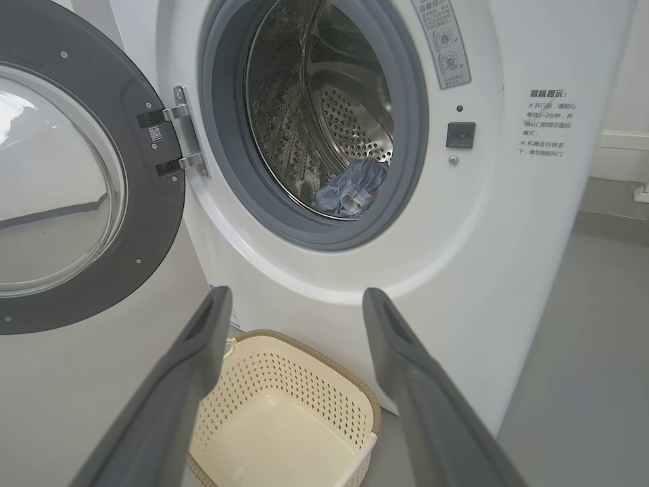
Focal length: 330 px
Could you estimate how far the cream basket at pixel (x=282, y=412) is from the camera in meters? approximately 0.593 meters
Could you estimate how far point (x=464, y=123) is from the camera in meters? approximately 0.307 meters
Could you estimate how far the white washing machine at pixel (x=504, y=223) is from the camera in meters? approximately 0.309 meters
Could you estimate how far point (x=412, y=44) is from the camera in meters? approximately 0.304 meters
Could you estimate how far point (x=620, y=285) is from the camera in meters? approximately 0.812 meters
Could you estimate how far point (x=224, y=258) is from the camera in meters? approximately 0.622 meters
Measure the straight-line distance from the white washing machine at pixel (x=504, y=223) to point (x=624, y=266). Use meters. approximately 0.807 meters
